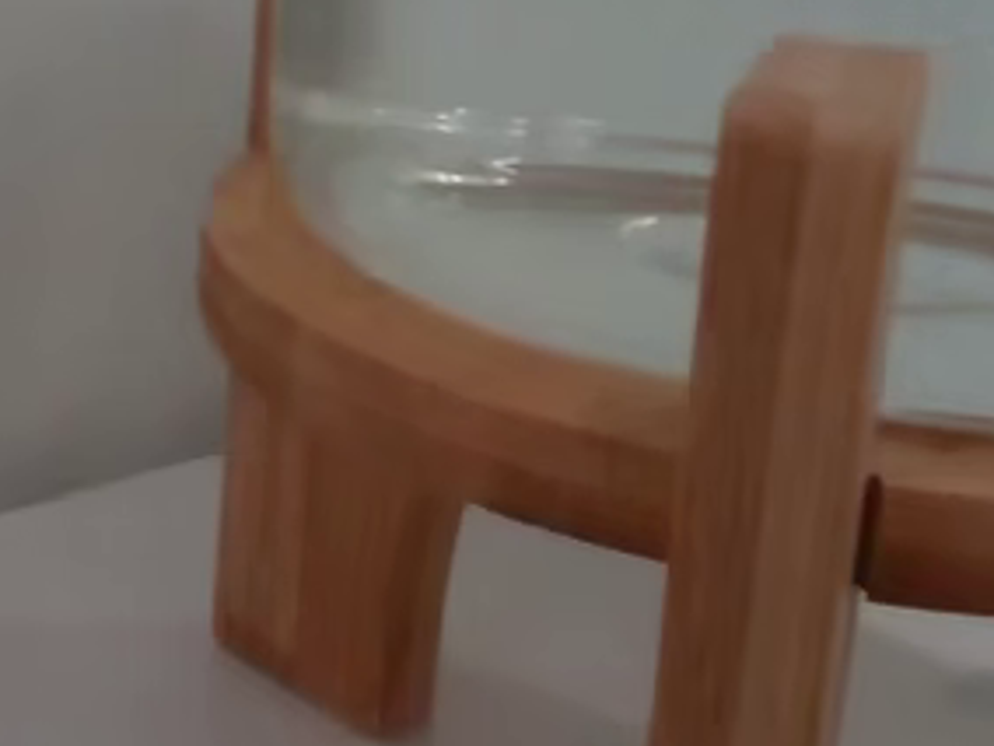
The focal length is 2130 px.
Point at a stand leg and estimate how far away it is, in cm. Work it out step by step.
Location: (820, 131)
Opposite edges: (673, 543), (854, 566)
Span in pixels = √((854 - 673)² + (566 - 543)²) = 182 px
Actual span ≈ 1.6 cm
Depth = focal length × actual span / span in pixels = 2130 × 1.6 / 182 = 18.7 cm
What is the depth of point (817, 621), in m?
0.18
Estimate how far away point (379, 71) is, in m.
0.25
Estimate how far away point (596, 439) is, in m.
0.21
